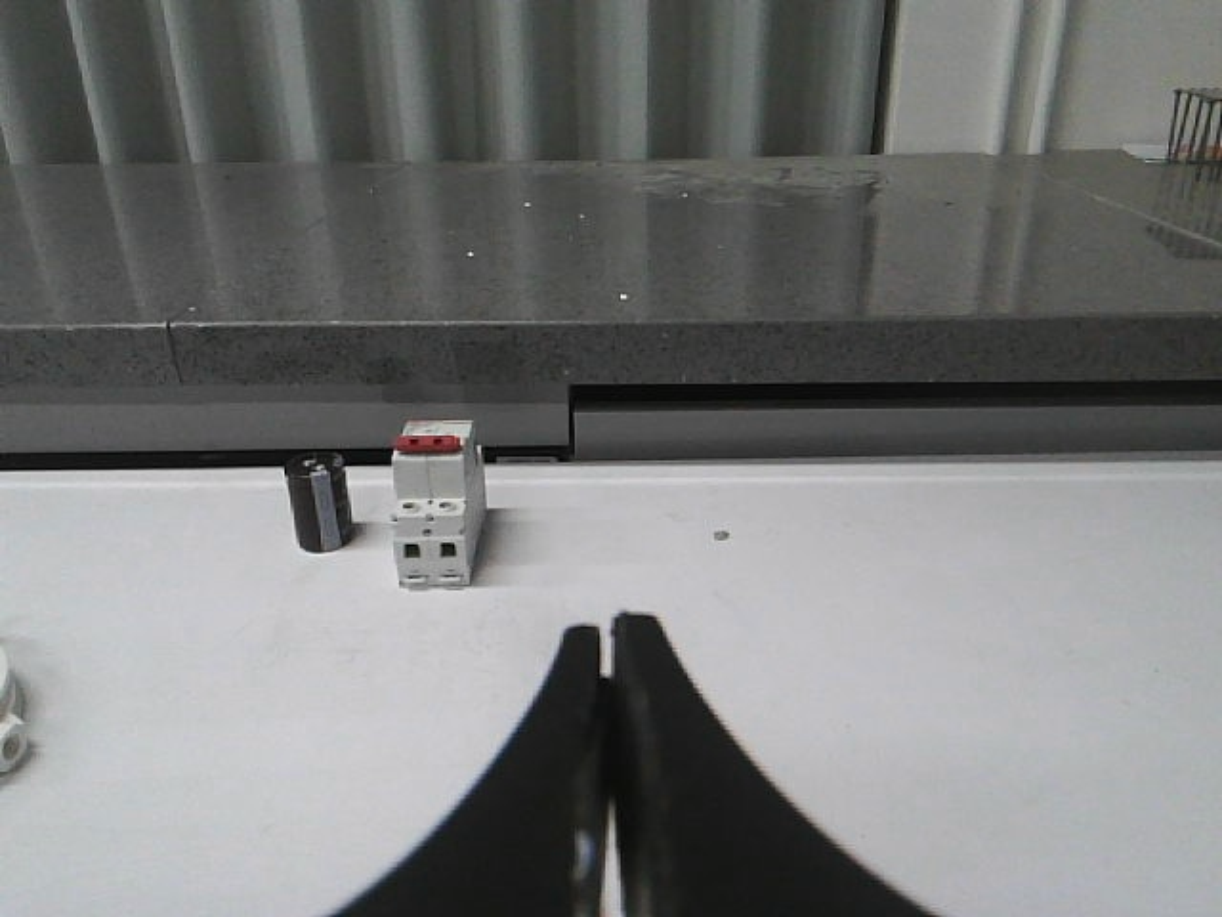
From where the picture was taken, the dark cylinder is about 0.48 m away.
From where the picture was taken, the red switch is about 0.44 m away.
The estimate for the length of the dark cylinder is 0.05 m.
